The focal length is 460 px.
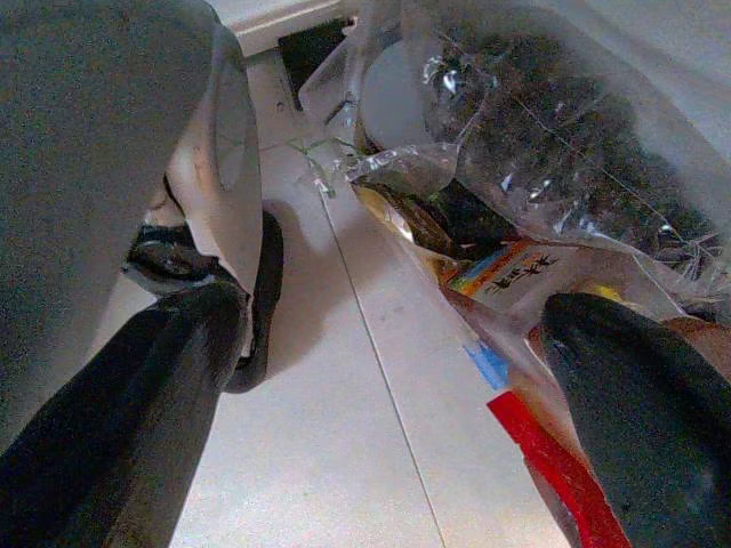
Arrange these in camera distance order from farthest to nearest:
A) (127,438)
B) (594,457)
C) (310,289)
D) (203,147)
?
(310,289) → (203,147) → (594,457) → (127,438)

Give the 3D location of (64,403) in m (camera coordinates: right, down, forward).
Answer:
(-0.040, 0.018, 0.062)

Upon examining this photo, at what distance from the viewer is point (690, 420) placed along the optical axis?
62 millimetres

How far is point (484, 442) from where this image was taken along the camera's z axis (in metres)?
0.542

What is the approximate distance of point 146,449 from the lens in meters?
0.063

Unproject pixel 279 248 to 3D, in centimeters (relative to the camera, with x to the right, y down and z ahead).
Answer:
(-10.1, -2.5, 54.9)

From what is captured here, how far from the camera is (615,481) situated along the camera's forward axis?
0.079 m

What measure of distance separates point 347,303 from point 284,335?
0.273 ft

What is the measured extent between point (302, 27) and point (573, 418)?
528 mm

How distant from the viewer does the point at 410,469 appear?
0.542m

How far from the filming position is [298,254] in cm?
55.8

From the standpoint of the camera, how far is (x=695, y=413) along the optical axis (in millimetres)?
62

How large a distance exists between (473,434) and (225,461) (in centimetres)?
29.0

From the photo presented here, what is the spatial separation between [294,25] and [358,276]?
290mm

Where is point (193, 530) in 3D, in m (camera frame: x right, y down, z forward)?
(-0.196, 0.299, 0.530)

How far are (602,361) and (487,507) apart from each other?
54.3 centimetres

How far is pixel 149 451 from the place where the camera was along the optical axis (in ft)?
0.208

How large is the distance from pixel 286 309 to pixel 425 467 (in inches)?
9.73

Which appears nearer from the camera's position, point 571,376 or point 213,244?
point 571,376

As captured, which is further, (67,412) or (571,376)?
(571,376)

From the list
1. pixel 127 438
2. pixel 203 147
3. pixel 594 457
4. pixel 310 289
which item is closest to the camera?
pixel 127 438

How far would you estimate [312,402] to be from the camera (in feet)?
1.782

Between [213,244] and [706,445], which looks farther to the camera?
[213,244]
